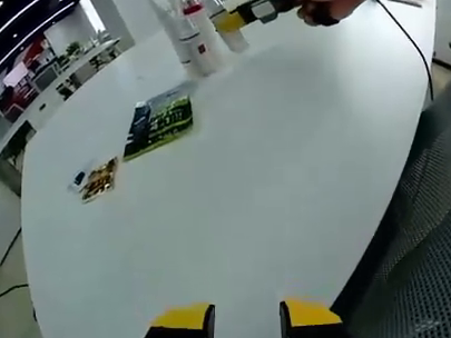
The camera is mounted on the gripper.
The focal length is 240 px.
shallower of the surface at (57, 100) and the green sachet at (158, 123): the green sachet at (158, 123)
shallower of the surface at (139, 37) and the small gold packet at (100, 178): the small gold packet at (100, 178)
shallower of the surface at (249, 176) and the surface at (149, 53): the surface at (249, 176)
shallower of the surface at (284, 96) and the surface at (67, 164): the surface at (284, 96)
